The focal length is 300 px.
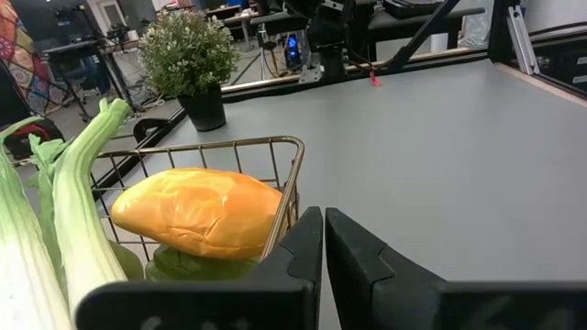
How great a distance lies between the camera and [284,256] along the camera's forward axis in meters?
0.068

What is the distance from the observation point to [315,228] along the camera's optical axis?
3.32 inches

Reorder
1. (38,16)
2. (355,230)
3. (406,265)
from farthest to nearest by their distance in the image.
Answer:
(38,16) → (355,230) → (406,265)

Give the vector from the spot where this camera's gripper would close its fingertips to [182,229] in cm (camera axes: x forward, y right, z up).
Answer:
(6.1, -7.5, -1.7)

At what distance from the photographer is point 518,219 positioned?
0.227m

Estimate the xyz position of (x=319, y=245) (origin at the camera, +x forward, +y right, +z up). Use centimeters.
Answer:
(7.4, 0.6, -1.9)

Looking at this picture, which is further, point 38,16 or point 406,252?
point 38,16

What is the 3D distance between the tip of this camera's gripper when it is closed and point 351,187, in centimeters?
19.4

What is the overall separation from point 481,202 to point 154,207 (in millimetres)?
252

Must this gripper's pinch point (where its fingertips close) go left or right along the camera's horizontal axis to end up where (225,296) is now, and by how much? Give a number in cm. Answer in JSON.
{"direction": "left", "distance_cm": 1.8}

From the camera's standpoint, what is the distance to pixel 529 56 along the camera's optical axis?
1.748 ft

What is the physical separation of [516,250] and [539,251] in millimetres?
14

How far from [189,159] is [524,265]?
0.364 metres

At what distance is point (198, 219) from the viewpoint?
6.86 inches

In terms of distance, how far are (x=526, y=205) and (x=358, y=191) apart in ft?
0.448

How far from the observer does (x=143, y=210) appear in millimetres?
178

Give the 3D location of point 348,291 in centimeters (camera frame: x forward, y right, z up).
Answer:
(7.3, 1.3, -3.1)

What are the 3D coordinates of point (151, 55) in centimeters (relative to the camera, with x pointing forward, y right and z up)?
(48.9, -23.9, 18.6)

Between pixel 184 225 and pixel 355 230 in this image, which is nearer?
pixel 355 230

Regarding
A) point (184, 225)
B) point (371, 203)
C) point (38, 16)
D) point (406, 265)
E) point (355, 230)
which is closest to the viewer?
point (406, 265)

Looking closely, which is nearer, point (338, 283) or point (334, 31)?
point (338, 283)

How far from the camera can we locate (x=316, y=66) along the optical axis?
2.009 ft

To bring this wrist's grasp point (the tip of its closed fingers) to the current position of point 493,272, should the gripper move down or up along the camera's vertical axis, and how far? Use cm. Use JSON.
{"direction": "down", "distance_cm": 5.0}

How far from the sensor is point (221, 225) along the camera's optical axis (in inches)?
6.85

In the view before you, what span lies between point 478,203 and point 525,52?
1.510ft

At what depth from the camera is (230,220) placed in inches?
6.97

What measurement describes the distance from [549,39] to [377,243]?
0.793 m
